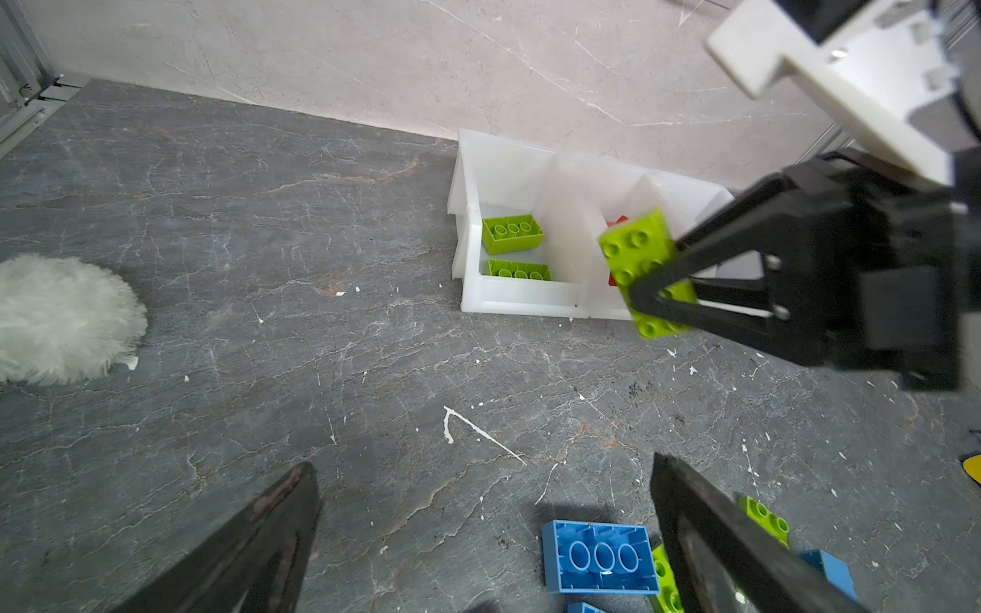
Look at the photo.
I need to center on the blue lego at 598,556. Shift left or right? right
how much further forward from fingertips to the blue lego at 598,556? Roughly 5.7cm.
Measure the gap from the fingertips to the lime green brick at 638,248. Close to 14.0cm.
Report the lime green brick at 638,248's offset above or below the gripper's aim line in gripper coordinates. It's 2.5cm up in the gripper's frame.
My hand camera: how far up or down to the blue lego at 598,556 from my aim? Around 14.2cm down, I think.
